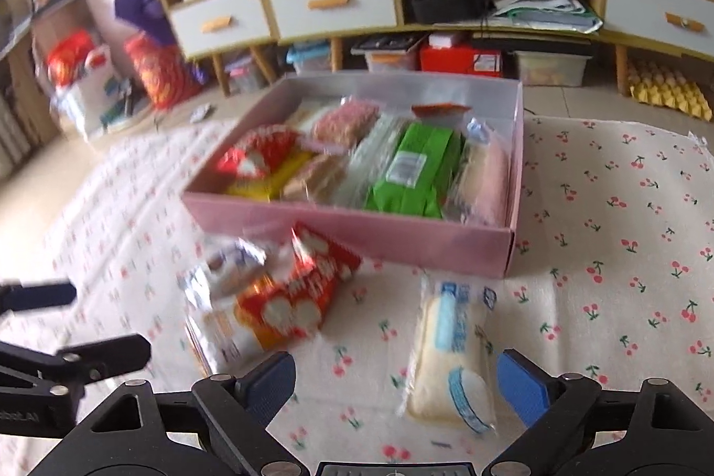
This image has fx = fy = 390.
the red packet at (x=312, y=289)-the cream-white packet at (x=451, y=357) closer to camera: the cream-white packet
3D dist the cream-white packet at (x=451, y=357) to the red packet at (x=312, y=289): 4 inches
